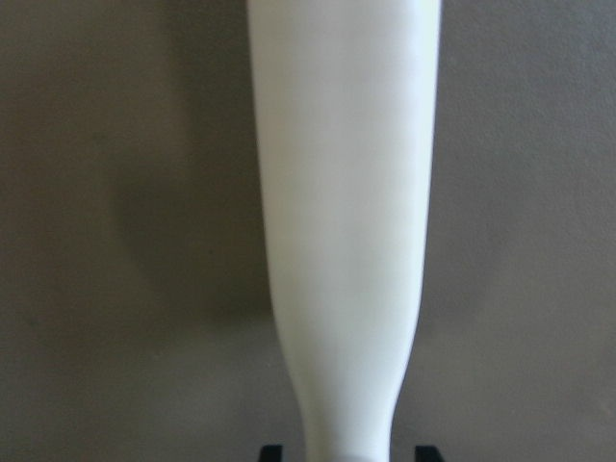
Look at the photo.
The range from the camera to point (464,319) is 17.7 cm.
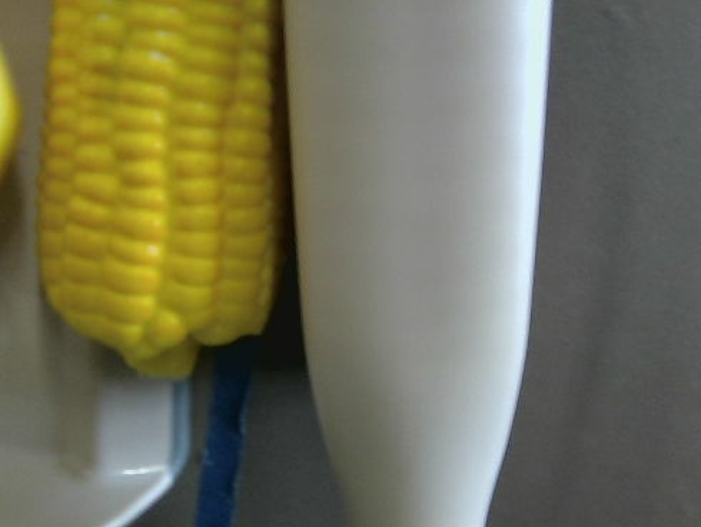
The range from the camera to point (561,13) is 15.3 cm.
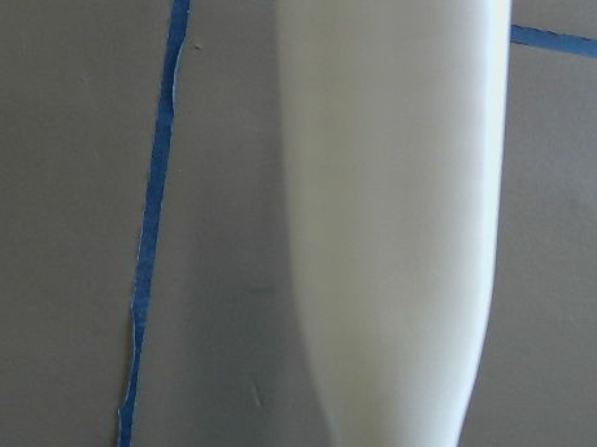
The range from the camera to point (240,242) is 35.9 cm.
